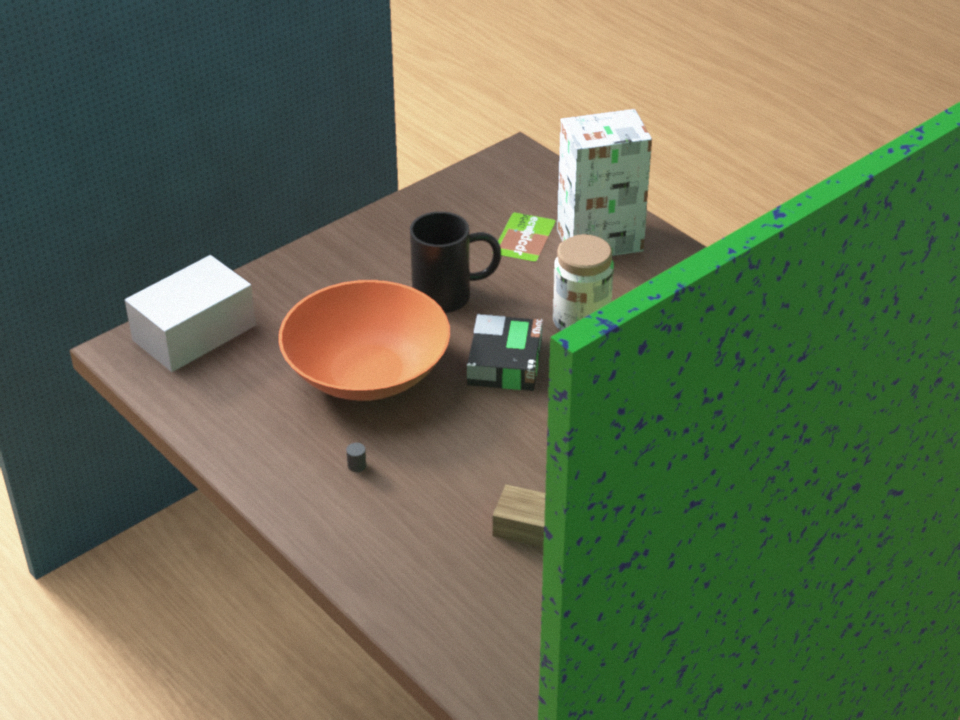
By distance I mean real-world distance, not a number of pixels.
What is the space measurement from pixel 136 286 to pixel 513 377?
691 mm

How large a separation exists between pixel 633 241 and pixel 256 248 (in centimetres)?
63.7

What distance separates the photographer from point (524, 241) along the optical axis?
1.93 m

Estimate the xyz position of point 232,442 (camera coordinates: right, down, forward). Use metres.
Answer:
(-0.254, 0.085, 1.673)

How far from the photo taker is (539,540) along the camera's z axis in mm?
1556

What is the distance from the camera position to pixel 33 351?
6.968 feet

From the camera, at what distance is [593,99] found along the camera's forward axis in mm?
3316

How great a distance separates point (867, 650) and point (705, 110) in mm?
1841

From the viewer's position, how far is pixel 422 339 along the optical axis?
176.5 centimetres

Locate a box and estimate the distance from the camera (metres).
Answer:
(504, 352), 1.733 metres

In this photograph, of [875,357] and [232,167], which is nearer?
[875,357]

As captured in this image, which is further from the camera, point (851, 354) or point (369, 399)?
point (369, 399)

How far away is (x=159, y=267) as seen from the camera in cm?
219.7

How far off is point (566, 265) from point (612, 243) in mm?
174

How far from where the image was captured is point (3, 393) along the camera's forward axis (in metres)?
2.13

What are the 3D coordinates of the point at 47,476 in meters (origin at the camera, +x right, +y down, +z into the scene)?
(-0.599, 0.161, 2.254)

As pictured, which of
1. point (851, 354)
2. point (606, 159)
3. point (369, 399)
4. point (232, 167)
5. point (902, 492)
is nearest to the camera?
point (851, 354)

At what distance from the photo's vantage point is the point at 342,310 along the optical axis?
1789mm
